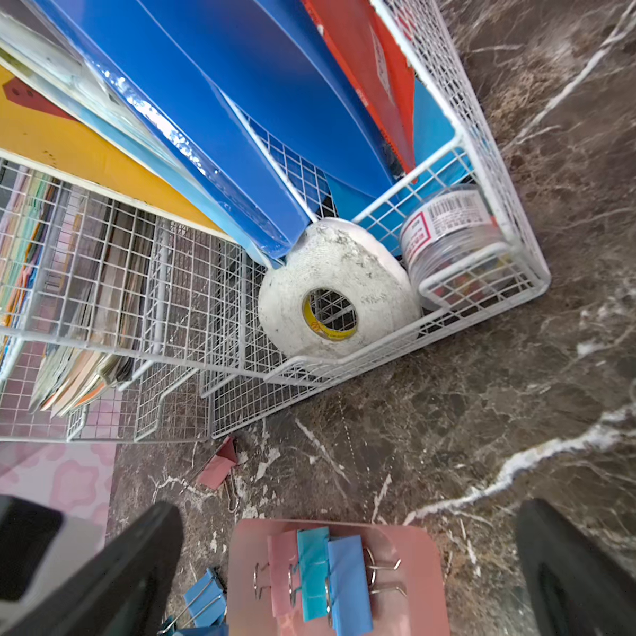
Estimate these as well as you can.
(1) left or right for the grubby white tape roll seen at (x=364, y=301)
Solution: Right
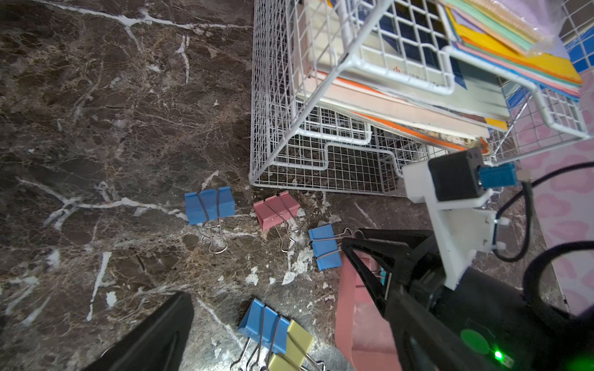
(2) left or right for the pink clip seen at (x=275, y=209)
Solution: Left
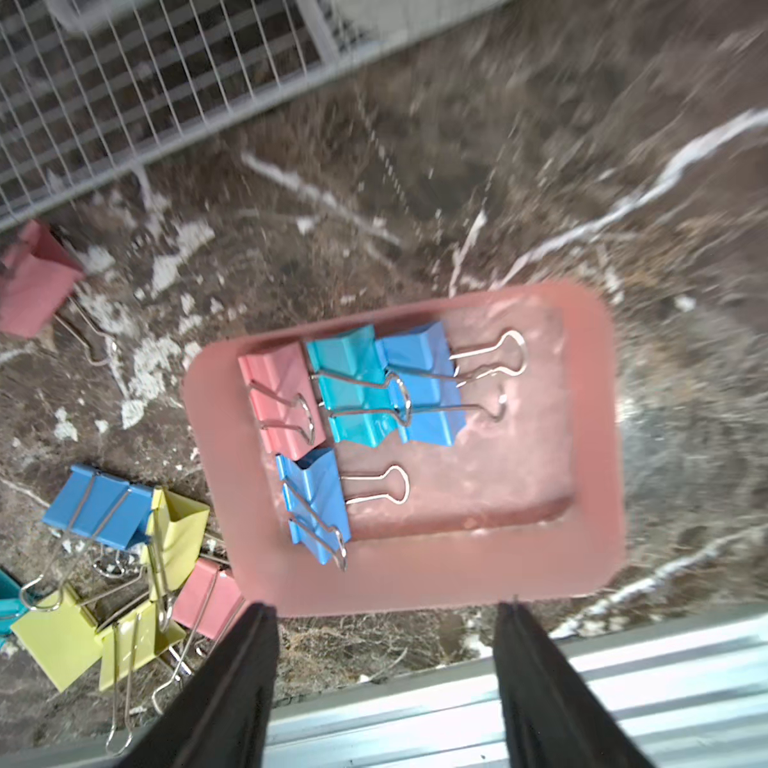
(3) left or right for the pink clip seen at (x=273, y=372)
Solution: Left
